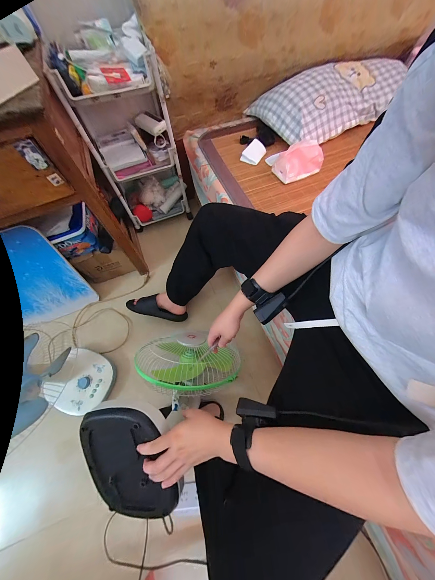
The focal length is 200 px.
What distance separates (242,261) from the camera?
518 millimetres

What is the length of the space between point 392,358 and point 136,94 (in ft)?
2.965

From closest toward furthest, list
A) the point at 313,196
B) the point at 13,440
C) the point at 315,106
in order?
the point at 13,440
the point at 313,196
the point at 315,106

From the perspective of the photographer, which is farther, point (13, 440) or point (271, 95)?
point (271, 95)

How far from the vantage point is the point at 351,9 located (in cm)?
71.5

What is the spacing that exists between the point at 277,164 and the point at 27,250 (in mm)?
886

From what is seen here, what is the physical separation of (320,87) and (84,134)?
877mm

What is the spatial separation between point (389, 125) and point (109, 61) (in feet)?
2.535

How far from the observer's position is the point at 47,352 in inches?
25.99

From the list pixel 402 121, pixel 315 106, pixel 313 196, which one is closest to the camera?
pixel 402 121

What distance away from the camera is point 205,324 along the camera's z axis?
90.2 cm

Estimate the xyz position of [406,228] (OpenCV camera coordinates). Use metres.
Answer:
(0.199, -0.065, 0.211)

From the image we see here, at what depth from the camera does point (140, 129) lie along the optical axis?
75.4 centimetres

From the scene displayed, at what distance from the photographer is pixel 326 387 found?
343 millimetres

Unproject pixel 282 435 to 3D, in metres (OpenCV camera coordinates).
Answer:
(0.092, 0.207, 0.284)

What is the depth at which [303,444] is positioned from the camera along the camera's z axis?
0.836 feet

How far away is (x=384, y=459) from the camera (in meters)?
0.210

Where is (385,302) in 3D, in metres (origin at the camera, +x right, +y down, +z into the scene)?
(0.208, 0.015, 0.247)

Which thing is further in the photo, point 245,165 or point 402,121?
point 245,165

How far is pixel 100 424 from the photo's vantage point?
37.2 cm

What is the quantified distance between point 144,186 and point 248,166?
19.26 inches

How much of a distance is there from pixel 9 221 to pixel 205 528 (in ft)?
2.680
